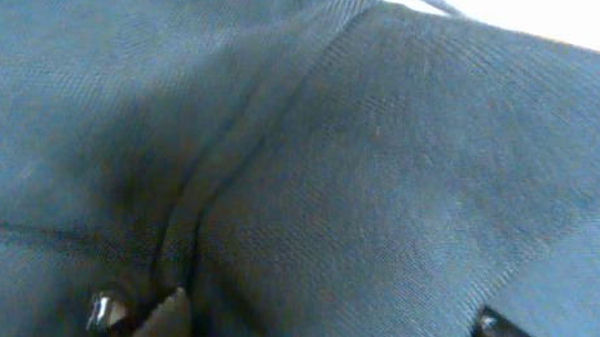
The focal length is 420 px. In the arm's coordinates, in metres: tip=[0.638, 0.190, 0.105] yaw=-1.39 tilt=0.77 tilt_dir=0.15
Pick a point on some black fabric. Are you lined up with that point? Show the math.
Black fabric: at (202, 124)
Where the gripper would land if it went straight down: (318, 312)
Offset right in the picture ~ -0.029 m
Offset up in the picture ~ 0.043 m
Picture right, in the arm's axes = (cos(yaw), sin(yaw)) = (cos(-1.39), sin(-1.39)) = (0.180, -0.984)
Picture up, in the arm's axes = (-sin(yaw), cos(yaw)) = (0.984, 0.180)
Move = offset right * picture right + offset up * picture up = -0.029 * (0.180, -0.984) + 0.043 * (0.984, 0.180) = (0.037, 0.036) m
Goal = tip + move = (0.638, 0.190) + (0.037, 0.036) = (0.675, 0.226) m
Length of the move = sqrt(0.037**2 + 0.036**2) = 0.052 m
Lined up (within 0.02 m)? 0.052 >= 0.02, so no
